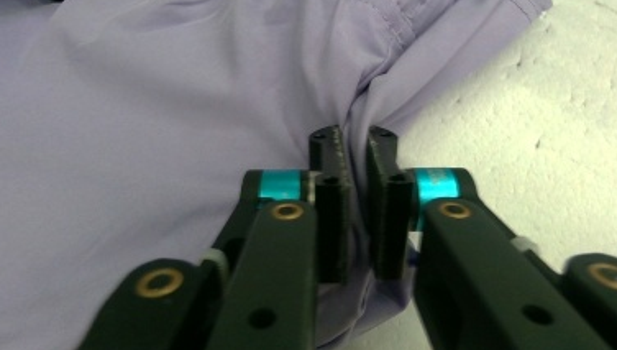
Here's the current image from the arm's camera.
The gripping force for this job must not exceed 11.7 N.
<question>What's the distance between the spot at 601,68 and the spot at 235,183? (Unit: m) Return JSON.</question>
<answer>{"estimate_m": 0.133}</answer>
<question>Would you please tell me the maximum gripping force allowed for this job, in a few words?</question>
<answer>11.7 N</answer>
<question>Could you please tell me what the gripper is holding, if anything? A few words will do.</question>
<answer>Pale purple fabric</answer>
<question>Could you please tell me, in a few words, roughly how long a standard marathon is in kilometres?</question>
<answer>About 42.2 kilometres</answer>
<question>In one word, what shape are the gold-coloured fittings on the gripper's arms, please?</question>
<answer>Round</answer>
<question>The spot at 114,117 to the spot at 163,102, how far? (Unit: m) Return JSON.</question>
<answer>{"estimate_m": 0.017}</answer>
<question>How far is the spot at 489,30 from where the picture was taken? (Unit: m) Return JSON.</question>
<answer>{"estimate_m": 0.118}</answer>
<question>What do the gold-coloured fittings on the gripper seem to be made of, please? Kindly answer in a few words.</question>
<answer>Metal, perhaps brass</answer>
